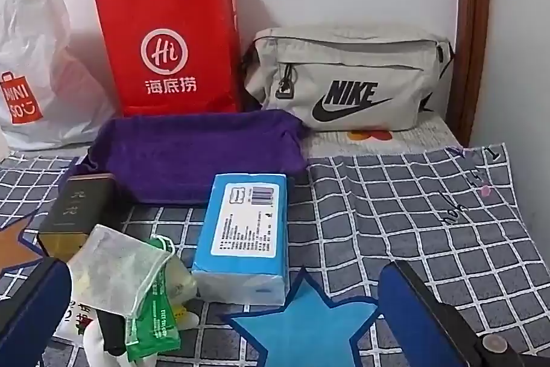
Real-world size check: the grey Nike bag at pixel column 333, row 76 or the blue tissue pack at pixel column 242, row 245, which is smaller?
The blue tissue pack.
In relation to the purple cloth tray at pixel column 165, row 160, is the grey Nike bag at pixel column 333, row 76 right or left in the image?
Right.
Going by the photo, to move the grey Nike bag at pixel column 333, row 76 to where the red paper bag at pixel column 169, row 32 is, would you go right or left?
Left.
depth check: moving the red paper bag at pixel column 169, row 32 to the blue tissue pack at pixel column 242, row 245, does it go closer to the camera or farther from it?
Closer.
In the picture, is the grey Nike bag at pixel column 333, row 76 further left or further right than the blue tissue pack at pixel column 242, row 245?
Right.
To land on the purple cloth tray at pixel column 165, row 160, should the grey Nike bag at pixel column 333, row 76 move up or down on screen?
Down.
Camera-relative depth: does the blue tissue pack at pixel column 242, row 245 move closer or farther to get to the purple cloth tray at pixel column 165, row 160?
Farther.
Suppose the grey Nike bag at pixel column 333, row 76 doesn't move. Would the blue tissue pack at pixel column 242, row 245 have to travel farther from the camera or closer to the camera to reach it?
Farther.
